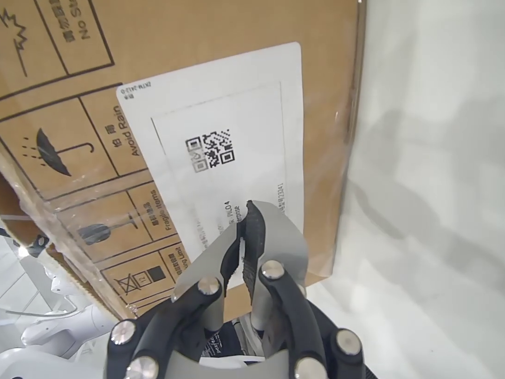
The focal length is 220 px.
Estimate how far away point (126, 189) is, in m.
0.098
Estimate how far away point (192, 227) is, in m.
0.121
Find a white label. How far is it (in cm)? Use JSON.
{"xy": [218, 131], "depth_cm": 9.4}
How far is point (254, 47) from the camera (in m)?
0.082
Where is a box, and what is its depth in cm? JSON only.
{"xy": [41, 60], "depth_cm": 6.3}
